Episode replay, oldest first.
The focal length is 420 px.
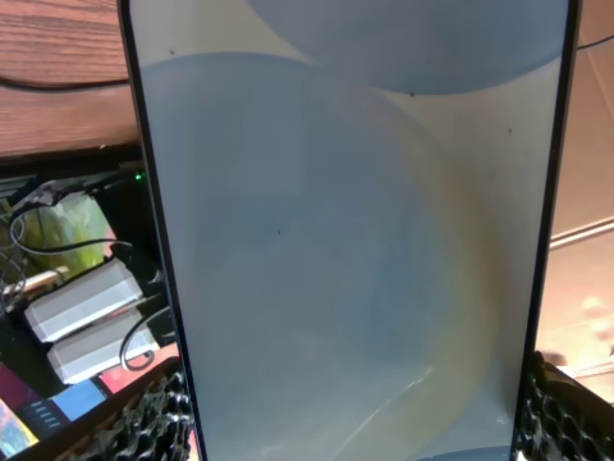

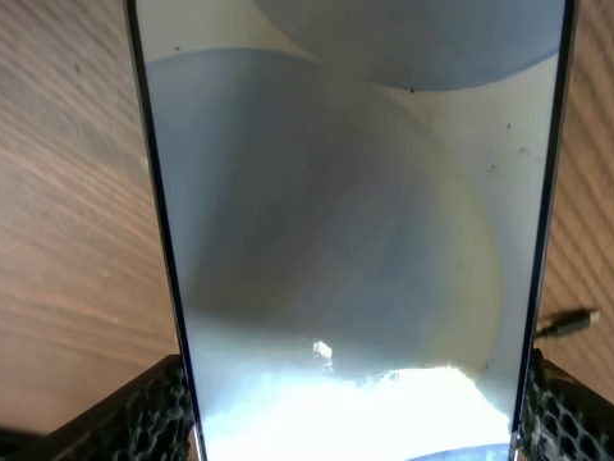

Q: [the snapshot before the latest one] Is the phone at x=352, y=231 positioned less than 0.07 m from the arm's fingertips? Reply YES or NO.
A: YES
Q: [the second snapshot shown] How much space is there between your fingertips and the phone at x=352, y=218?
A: ~0.041 m
